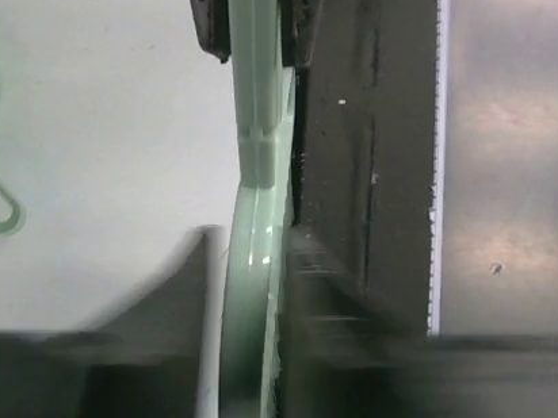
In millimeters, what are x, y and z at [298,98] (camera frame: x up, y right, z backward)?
(91, 16, -431)

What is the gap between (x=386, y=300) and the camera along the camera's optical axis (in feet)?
1.46

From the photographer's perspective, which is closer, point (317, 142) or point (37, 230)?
point (37, 230)

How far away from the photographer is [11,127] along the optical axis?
14.45 inches

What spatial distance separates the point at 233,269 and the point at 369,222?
1.121ft

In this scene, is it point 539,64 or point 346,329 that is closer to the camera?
point 346,329

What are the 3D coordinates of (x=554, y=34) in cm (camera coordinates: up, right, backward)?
(16.8, 26.4, -50.6)

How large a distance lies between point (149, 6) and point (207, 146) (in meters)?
0.12

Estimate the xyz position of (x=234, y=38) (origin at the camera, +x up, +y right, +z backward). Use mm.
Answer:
(31, -8, -94)

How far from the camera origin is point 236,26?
0.09 m

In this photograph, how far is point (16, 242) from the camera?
1.201 feet

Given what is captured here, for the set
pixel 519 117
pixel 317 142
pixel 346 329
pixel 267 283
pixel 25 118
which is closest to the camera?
pixel 346 329

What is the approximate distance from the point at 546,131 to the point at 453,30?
0.13 m

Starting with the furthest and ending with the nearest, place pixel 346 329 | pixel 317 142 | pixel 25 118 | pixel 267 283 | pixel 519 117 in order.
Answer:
pixel 519 117, pixel 317 142, pixel 25 118, pixel 267 283, pixel 346 329

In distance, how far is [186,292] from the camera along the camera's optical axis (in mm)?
104

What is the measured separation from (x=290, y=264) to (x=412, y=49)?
39.4cm

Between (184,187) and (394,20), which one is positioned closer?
(184,187)

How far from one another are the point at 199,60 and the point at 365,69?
14.1 centimetres

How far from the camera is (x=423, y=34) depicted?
46.4 cm

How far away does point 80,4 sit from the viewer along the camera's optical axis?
0.38 metres

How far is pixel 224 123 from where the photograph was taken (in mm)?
414

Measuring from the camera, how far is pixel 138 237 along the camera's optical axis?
1.284 feet

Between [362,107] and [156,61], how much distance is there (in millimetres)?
174
